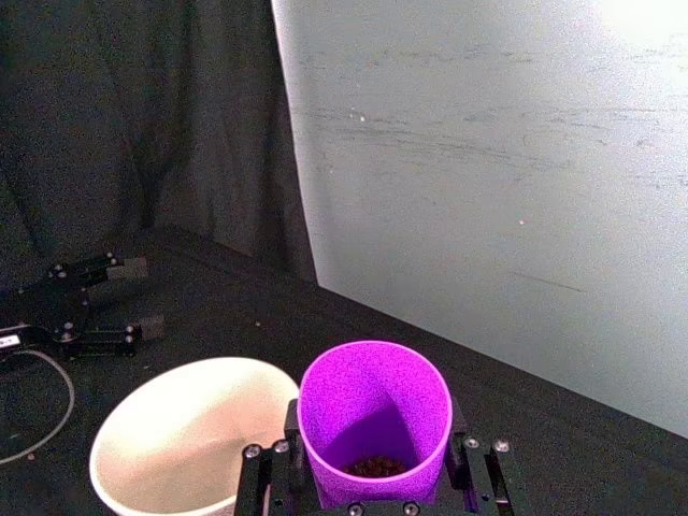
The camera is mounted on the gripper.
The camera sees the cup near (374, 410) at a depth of 168 millimeters.
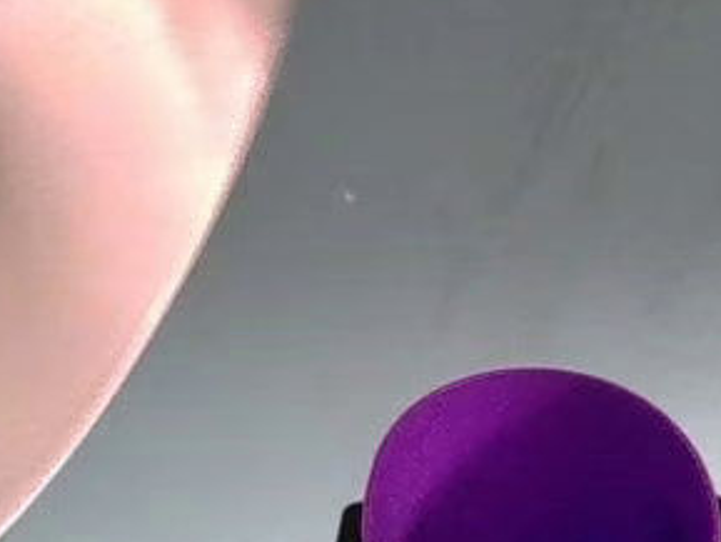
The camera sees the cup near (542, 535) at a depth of 169 millimeters.
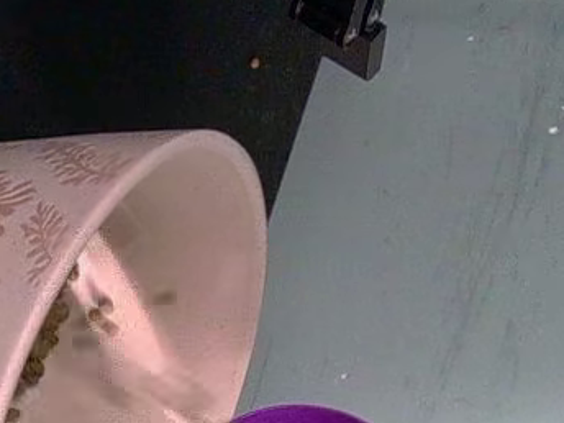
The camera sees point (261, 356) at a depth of 740 millimeters.
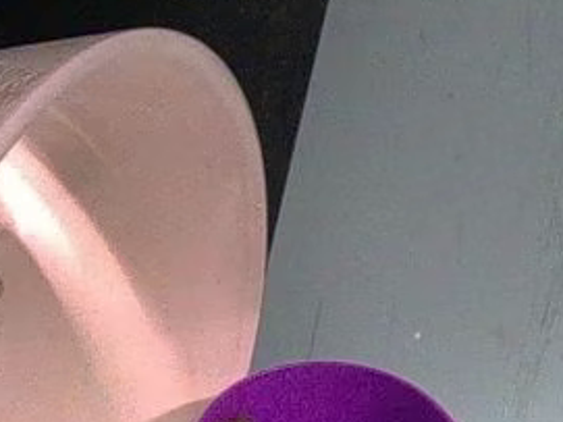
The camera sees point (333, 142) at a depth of 767 millimeters.
